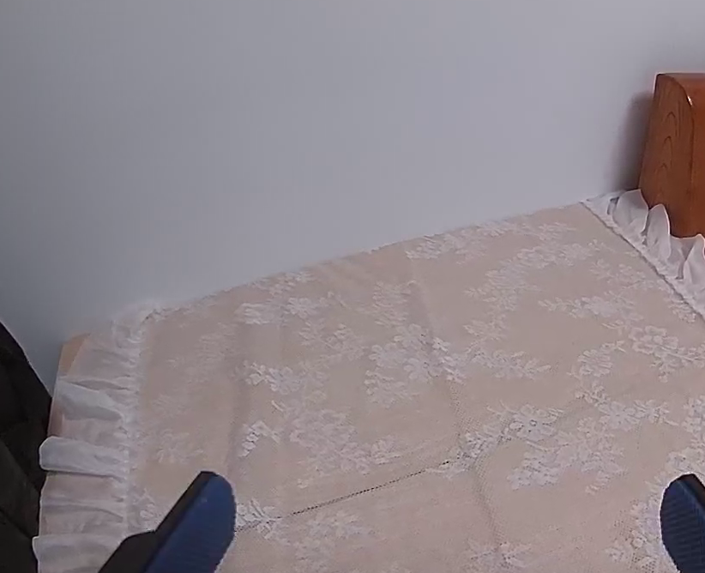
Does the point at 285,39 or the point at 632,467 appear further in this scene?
the point at 285,39

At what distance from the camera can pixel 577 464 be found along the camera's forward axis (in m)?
0.35

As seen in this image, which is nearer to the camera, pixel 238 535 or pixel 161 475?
pixel 238 535

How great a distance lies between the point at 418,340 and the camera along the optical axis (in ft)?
1.60

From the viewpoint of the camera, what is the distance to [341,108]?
520 mm

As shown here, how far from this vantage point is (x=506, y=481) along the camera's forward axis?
0.35 meters

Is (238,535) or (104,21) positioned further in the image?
(104,21)

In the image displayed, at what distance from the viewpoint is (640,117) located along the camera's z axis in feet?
1.94

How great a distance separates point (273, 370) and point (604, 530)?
0.31 metres

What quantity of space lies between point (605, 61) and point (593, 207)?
19.5 cm

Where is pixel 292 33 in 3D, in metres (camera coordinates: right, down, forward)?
(-0.065, -0.244, 0.469)

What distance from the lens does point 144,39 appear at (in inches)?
17.22

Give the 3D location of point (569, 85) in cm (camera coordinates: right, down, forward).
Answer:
(24.4, -24.3, 55.3)

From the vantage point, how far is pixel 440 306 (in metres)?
0.52

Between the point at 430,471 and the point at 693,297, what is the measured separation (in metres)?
0.34

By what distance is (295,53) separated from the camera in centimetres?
48.0

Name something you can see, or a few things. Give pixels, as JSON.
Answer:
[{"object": "lace-covered table", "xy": [457, 434]}]

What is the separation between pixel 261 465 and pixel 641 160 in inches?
22.67
